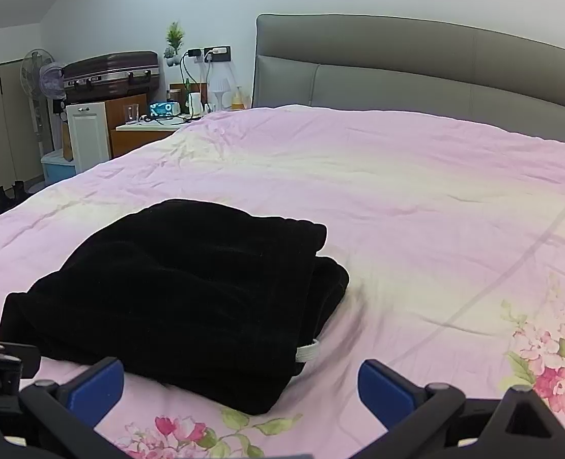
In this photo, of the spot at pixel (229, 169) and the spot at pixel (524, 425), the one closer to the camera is the spot at pixel (524, 425).
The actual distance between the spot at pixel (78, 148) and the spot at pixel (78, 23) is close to 1.15 m.
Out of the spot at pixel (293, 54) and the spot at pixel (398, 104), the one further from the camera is the spot at pixel (293, 54).
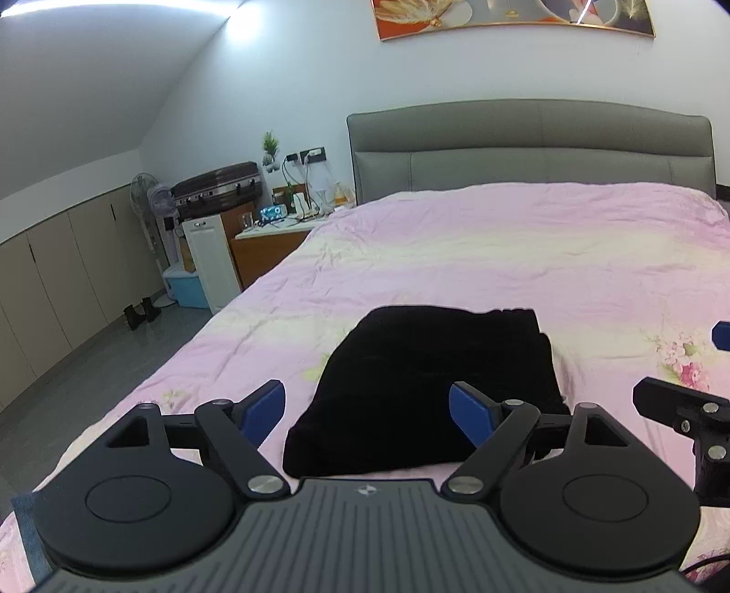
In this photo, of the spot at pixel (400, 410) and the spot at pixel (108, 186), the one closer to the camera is the spot at pixel (400, 410).
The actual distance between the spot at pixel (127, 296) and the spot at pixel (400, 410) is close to 2.98 m.
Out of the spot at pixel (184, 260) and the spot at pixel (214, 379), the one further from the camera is the spot at pixel (184, 260).
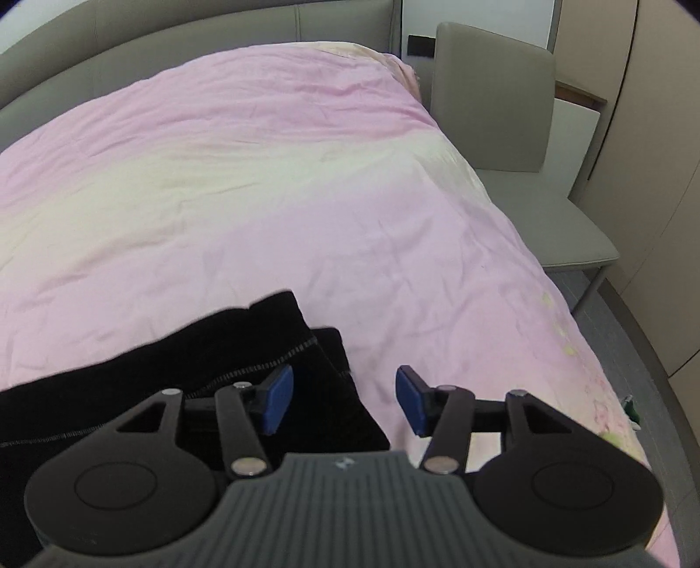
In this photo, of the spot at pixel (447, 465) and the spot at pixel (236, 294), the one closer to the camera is the spot at pixel (447, 465).
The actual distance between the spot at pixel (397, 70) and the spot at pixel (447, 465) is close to 0.95 m.
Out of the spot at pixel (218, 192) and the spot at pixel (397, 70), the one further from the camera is the spot at pixel (397, 70).
